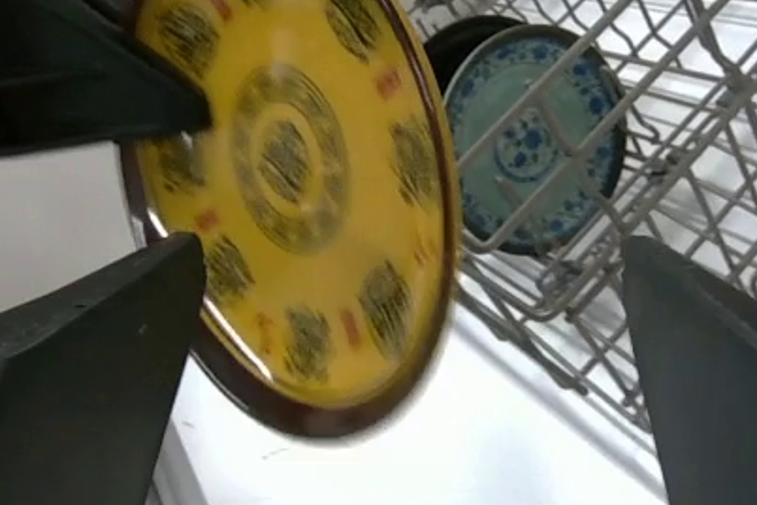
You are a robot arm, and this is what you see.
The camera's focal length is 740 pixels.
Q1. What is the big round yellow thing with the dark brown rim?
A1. It is a glossy plate decorated with dark patterned patches and small red marks.

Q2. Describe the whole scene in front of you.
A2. A decorated plate is up close among dark gripper parts, tilted above a bright white surface. Behind it, a wire rack that looks like a dishwasher rack holds another plate with a floral pattern.

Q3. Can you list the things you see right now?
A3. I see a yellow patterned plate, a pale plate with blue floral designs, something dark and round behind it, a metal wire rack and dark gripper parts.

Q4. How far forward, along the gripper's axis, is the point near column 469, row 40 from the tips of the jaws? Reply in plain English.
A4. Around 28.8 cm forward.

Q5. Tell me whether the pale teal plate near column 535, row 134 is left or right of the end effector. Reply in plain English.
A5. Right, judging by the image.

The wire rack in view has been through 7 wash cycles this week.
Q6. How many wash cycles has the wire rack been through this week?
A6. The wire rack has been through 7 wash cycles this week.

Q7. What's the along-axis gap between the gripper tips and the pale teal plate near column 535, row 134? Reply in plain English.
A7. Estimated 24.3 cm.

Q8. Please say whether the point near column 469, row 40 lies to the right of the robot's hand. Return a boolean.
A8. true

